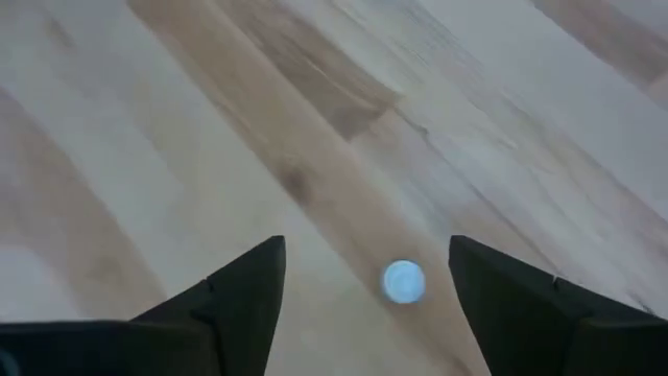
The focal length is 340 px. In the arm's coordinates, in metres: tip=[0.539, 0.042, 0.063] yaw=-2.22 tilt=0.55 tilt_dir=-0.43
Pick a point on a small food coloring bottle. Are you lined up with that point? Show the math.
Small food coloring bottle: at (403, 281)
Where the gripper would land: (373, 249)
Gap right in the picture ≈ 0.012 m
Gap up in the picture ≈ -0.013 m
Picture right, in the arm's axes = (cos(yaw), sin(yaw)) = (cos(-2.22), sin(-2.22)) = (-0.605, -0.797)
Picture up, in the arm's axes = (-sin(yaw), cos(yaw)) = (0.797, -0.605)
Move = gap right * picture right + gap up * picture up = 0.012 * (-0.605, -0.797) + (-0.013) * (0.797, -0.605) = (-0.018, -0.002) m
New position = tip + move = (0.539, 0.042) + (-0.018, -0.002) = (0.521, 0.040) m
Distance to move = sqrt((-0.018)^2 + (-0.002)^2) = 0.018 m
Lined up (within 0.02 m)? 0.018 < 0.02, so yes
